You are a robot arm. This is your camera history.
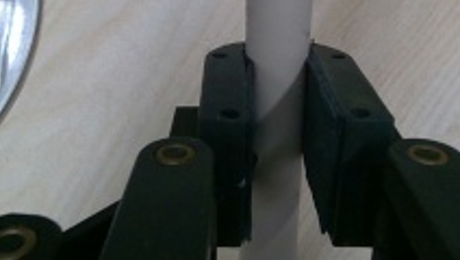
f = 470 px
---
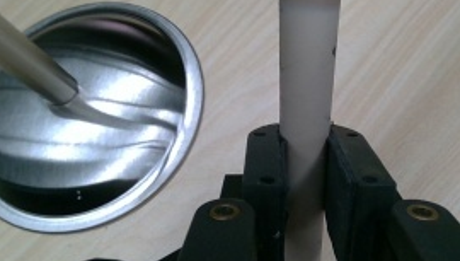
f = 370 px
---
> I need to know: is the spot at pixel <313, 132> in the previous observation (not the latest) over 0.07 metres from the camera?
Yep.
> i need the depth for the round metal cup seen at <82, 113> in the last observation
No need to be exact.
Approximately 0.22 metres.
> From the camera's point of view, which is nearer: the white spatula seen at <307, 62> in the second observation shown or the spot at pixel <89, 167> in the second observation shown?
The white spatula seen at <307, 62> in the second observation shown is nearer.
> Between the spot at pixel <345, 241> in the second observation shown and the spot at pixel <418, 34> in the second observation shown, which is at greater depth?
The farther one is the spot at pixel <418, 34> in the second observation shown.
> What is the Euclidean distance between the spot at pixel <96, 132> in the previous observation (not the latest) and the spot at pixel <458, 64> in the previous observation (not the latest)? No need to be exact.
I'd say 0.12 metres.
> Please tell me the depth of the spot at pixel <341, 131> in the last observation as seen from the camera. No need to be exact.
About 0.10 metres from the camera.
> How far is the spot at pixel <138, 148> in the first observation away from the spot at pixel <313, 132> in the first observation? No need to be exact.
I get 0.08 metres.
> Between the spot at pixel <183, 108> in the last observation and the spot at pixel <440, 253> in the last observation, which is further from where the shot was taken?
The spot at pixel <183, 108> in the last observation is further away.
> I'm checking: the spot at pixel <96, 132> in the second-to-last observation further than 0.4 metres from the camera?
Nope.
